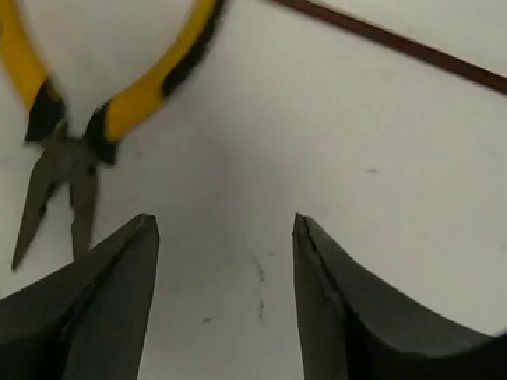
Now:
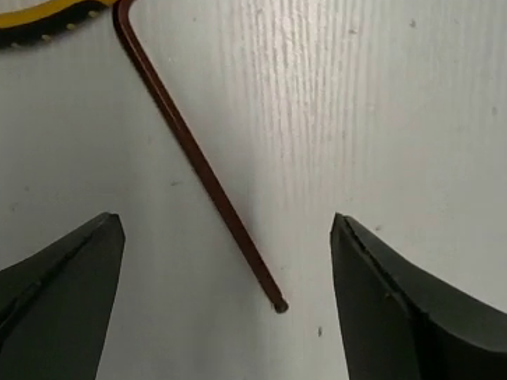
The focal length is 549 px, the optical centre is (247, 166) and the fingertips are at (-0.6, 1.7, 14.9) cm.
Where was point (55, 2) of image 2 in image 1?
[199, 9]
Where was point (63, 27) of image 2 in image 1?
[213, 25]
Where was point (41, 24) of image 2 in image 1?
[203, 35]
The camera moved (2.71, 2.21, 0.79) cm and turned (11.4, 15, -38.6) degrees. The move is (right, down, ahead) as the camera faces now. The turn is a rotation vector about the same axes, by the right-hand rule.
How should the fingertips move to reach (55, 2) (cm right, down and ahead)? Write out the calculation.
Match in image 1: (199, 9)
Lens distortion: small
Without the rotation = (199, 9) rotated by (-11.4, -15, 38.6) degrees = (138, 69)
Shift in x = 138 - 55 = 83 px
Pixels from centre = 138 - 247 = -109 px
Depth = (focal length × move right - pixels from centre × move ahead) / shift = (549 × 2.71 - (-109) × 0.79) / 83 = (1487.79 - (-86.11)) / 83 = 1573.9 / 83 = 19.0 cm
Right of the camera = (x - centre x) × depth / focal length = (55 - 247) × 19.0 / 549 = -6.6 cm
Down from the camera = (y - centre y) × depth / focal length = (2 - 166) × 19.0 / 549 = -5.7 cm
Offset = (right, down, depth) - fingertips = (-6.6, -5.7, 19.0) - (-0.6, 1.7, 14.9) = (-6.0, -7.4, 4.1) cm
Between the fingers? no
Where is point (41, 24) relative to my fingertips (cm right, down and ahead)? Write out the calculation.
Match in image 1: (203, 35)
Lens distortion: small
Without the rotation = (203, 35) rotated by (-11.4, -15, 38.6) degrees = (125, 91)
Shift in x = 125 - 41 = 84 px
Pixels from centre = 125 - 247 = -122 px
Depth = (focal length × move right - pixels from centre × move ahead) / shift = (549 × 2.71 - (-122) × 0.79) / 84 = (1487.79 - (-96.38)) / 84 = 1584.17 / 84 = 18.9 cm
Right of the camera = (x - centre x) × depth / focal length = (41 - 247) × 18.9 / 549 = -7.1 cm
Down from the camera = (y - centre y) × depth / focal length = (24 - 166) × 18.9 / 549 = -4.9 cm
Offset = (right, down, depth) - fingertips = (-7.1, -4.9, 18.9) - (-0.6, 1.7, 14.9) = (-6.5, -6.6, 4.0) cm
Between the fingers? no
